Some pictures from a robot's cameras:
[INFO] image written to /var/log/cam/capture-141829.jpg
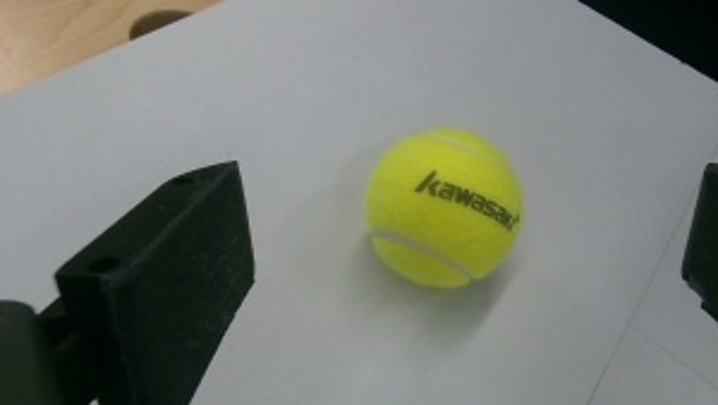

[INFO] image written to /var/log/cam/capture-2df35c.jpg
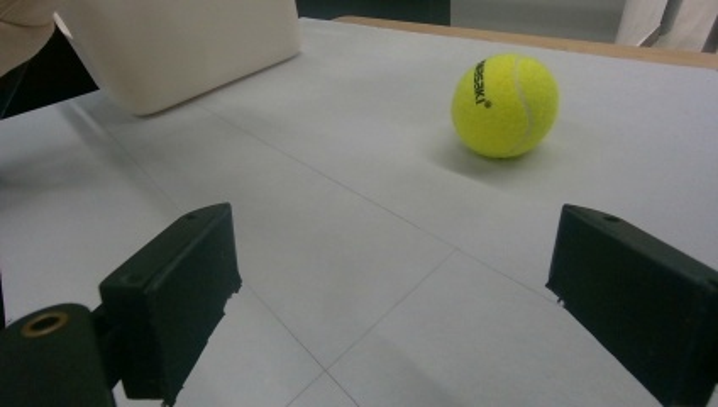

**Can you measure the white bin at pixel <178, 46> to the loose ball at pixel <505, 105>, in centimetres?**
33.6

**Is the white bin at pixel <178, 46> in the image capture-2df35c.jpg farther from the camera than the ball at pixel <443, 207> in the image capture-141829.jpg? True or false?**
true

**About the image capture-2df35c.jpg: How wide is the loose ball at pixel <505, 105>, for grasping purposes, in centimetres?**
6.2

